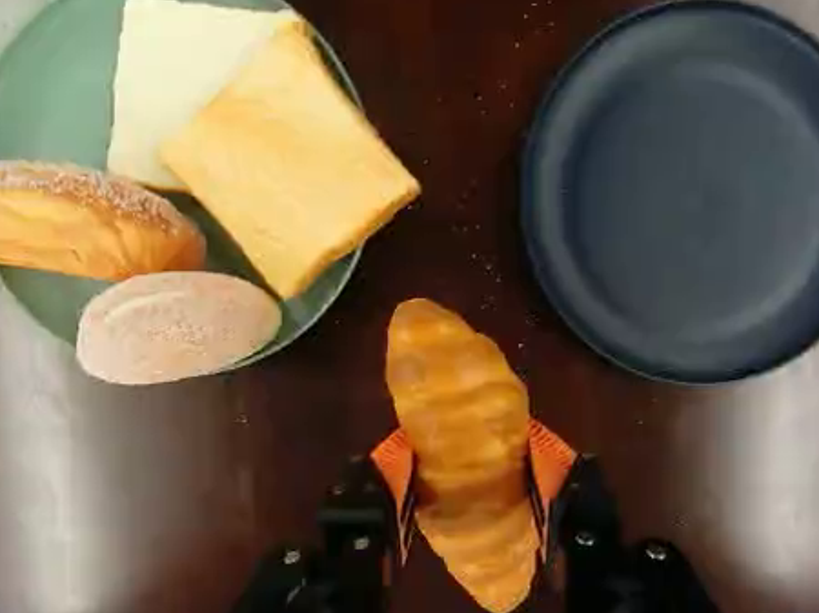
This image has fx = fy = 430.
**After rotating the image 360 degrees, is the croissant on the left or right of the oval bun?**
Right.

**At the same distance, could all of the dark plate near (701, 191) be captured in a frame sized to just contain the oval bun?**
No.

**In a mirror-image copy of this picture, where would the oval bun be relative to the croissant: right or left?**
Right.

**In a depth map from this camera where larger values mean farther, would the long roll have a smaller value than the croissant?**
No.

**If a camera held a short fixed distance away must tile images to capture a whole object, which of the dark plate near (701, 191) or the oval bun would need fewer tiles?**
The oval bun.

